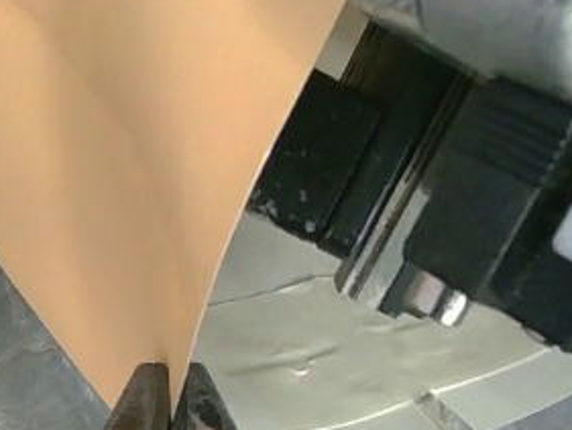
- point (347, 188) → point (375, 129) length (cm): 0.9
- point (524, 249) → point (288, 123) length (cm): 5.9
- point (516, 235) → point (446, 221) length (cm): 0.7
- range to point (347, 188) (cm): 12.1
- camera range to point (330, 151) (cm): 12.0
